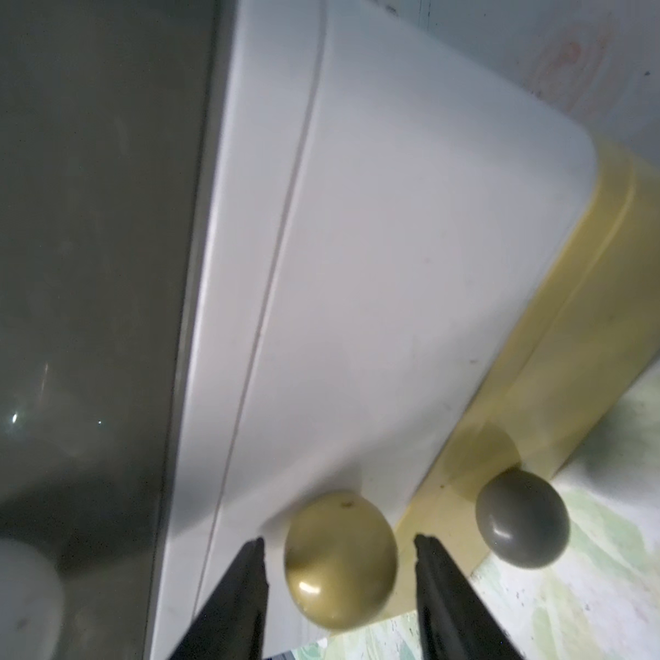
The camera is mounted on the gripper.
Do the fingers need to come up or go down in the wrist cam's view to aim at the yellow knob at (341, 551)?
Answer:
up
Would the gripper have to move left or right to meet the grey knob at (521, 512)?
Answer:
right
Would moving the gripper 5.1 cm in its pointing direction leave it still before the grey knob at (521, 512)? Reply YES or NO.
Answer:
NO
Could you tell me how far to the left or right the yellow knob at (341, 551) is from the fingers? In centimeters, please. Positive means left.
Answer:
-0.2
